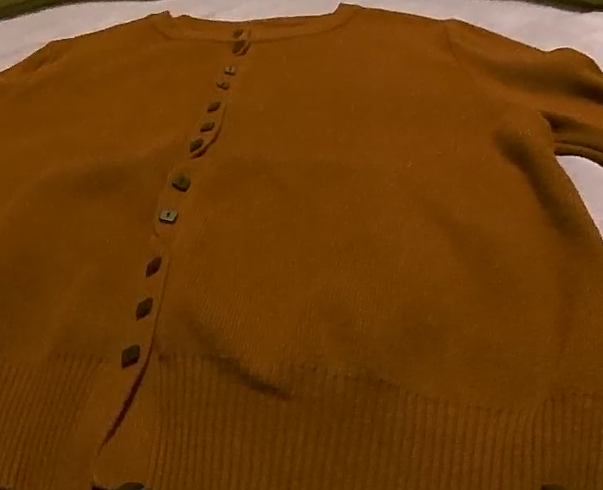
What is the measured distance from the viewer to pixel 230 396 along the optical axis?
0.791 feet

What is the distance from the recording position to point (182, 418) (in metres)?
0.238

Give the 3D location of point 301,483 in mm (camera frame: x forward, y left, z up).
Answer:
(220, 1, -91)

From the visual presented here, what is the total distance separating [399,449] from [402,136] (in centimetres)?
22.7

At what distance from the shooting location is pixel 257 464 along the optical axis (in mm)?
224

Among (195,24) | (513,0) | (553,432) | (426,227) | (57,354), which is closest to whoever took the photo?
(553,432)

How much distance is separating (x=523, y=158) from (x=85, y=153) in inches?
11.29

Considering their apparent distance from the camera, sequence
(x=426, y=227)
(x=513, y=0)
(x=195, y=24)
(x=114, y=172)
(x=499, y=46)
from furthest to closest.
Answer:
(x=513, y=0) > (x=195, y=24) > (x=499, y=46) > (x=114, y=172) > (x=426, y=227)

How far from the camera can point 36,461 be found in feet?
0.740

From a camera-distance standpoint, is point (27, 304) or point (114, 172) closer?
point (27, 304)

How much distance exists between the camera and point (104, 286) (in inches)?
11.84

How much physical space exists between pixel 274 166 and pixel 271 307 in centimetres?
12.5

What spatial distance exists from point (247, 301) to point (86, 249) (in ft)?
0.360

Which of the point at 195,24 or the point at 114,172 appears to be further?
the point at 195,24

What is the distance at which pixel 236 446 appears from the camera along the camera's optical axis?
22.8 centimetres

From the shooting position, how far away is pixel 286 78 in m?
0.470

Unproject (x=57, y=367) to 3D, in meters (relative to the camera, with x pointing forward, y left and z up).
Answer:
(0.263, 0.115, -0.054)

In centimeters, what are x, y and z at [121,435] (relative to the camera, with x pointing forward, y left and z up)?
(23.2, 7.5, -7.6)

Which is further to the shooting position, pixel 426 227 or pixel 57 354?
pixel 426 227

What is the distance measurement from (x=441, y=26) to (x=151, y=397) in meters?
0.442

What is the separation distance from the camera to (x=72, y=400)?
24.7cm

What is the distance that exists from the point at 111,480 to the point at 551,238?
24.9 centimetres

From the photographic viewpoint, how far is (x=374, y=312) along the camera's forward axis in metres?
0.268
